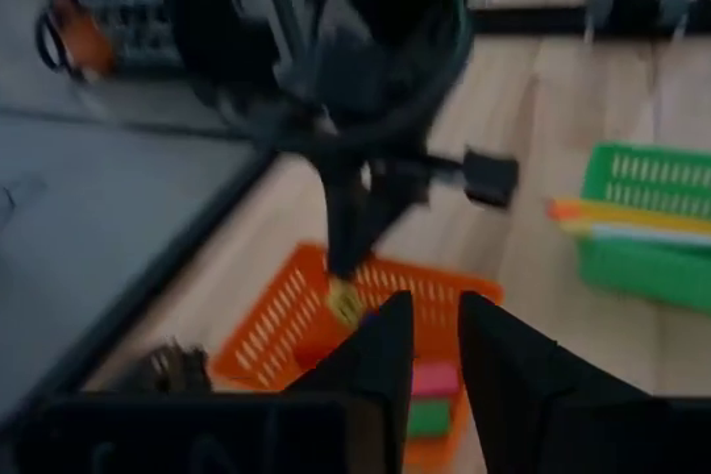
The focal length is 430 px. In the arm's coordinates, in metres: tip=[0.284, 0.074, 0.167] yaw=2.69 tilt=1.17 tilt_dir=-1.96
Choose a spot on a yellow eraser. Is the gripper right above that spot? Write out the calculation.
Yellow eraser: pixel (344, 306)
Going straight down, the gripper lands: below the image
Error right in the image ≈ -0.074 m
Error up in the image ≈ 0.125 m
Image right, in the arm's axes = (cos(yaw), sin(yaw)) = (cos(2.69), sin(2.69)) = (-0.900, 0.436)
Image up, in the arm's axes = (-sin(yaw), cos(yaw)) = (-0.436, -0.900)
Move = error right × image right + error up × image up = -0.074 × (-0.900, 0.436) + 0.125 × (-0.436, -0.900) = (0.012, -0.145) m
Target = tip + move = (0.284, 0.074) + (0.012, -0.145) = (0.296, -0.071) m
Distance to move = √(0.012² + (-0.145)²) = 0.145 m
Lined up (within 0.02 m)? 0.145 ≥ 0.02, so no
